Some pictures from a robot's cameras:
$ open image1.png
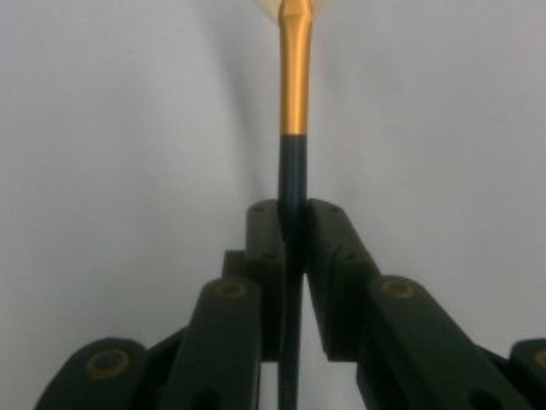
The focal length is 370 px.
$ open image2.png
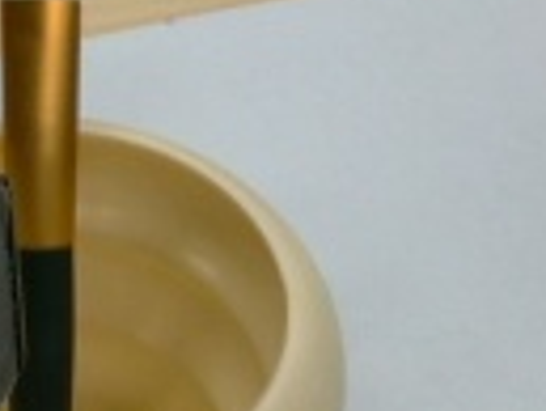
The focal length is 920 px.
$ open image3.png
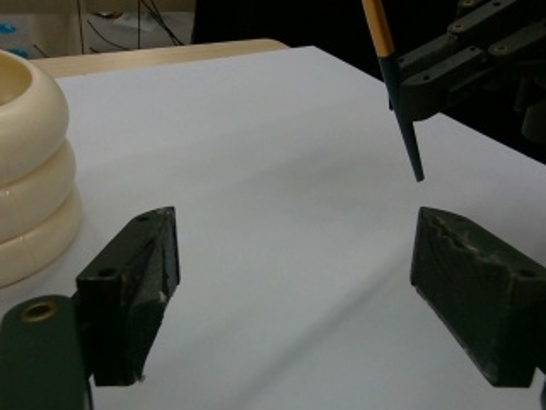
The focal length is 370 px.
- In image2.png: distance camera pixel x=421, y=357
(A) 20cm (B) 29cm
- (B)
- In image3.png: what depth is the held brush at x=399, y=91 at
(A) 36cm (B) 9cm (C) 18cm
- (C)
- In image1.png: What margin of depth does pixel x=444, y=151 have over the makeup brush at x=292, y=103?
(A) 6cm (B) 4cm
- (A)
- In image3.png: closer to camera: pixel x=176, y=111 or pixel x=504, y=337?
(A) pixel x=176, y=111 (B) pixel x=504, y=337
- (B)
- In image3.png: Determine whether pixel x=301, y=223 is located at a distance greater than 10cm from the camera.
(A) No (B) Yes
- (B)
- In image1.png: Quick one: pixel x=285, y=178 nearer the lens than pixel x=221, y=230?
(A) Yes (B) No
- (A)
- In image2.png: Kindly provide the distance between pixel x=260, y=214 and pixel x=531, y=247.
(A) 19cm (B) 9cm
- (A)
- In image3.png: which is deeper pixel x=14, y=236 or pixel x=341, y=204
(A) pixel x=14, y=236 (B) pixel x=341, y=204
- (B)
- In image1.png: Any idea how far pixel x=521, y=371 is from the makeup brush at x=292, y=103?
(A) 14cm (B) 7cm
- (B)
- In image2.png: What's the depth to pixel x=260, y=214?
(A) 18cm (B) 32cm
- (A)
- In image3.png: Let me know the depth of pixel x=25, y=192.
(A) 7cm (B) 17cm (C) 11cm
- (B)
